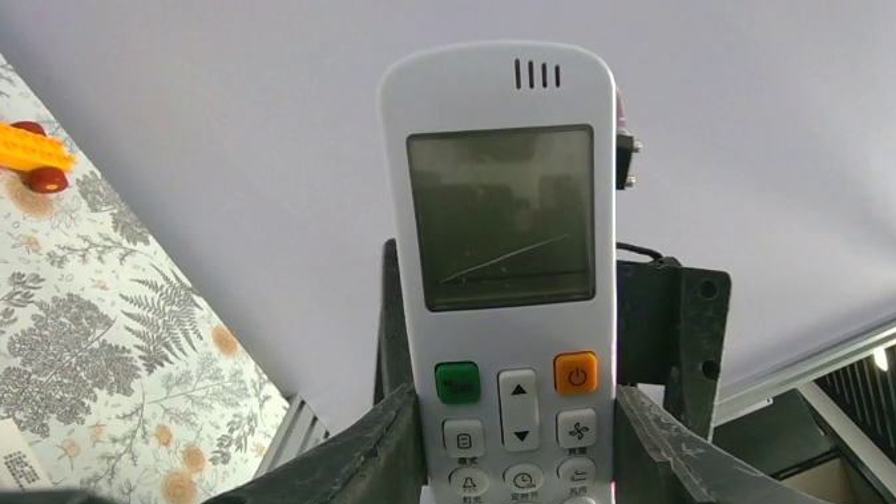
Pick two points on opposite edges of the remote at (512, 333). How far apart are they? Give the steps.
Actual span ≈ 4.5 cm
Edge pixels: (410, 345), (614, 322)
Span in the image = √((614 − 410)² + (345 − 322)²) = 205 px
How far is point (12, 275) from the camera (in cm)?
47.4
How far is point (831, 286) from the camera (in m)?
0.808
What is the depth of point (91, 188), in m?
0.601
